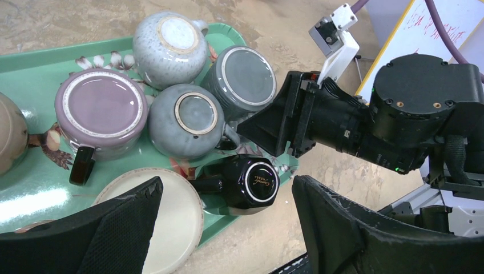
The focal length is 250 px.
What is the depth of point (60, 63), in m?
0.31
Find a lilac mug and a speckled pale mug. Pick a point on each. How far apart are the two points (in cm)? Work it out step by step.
Lilac mug: pixel (101, 105), depth: about 24.1 cm
Speckled pale mug: pixel (170, 47), depth: about 29.5 cm
Offset across the image: about 9.4 cm
Depth offset = 29.5 - 24.1 = 5.4 cm
Straight-line distance = sqrt(offset across the image^2 + depth offset^2) = sqrt(9.4^2 + 5.4^2) = 10.8 cm
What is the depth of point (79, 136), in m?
0.23
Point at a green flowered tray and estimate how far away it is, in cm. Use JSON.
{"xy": [39, 196], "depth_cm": 26.8}
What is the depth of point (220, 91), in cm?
33.1
